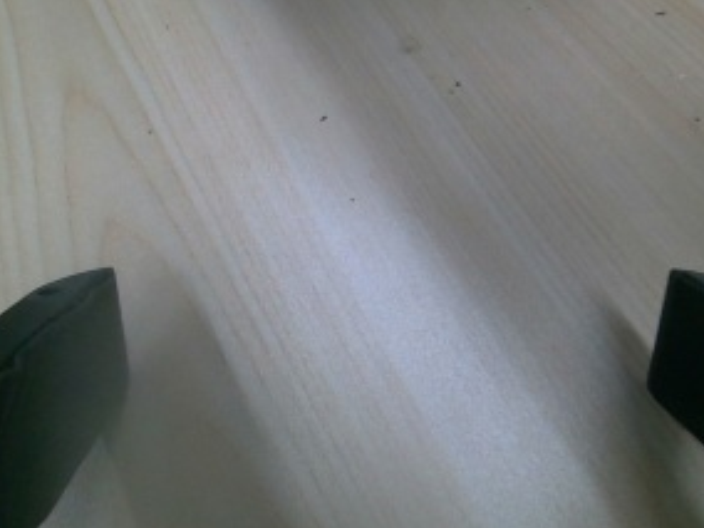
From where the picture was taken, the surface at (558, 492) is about 90 mm away.
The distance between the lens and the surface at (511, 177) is 117 mm.
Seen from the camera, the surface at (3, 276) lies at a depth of 105 mm.
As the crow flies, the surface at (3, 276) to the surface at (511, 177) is 107 mm.
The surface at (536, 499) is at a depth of 90 mm.
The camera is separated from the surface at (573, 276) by 107 mm.
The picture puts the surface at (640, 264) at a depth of 109 mm.
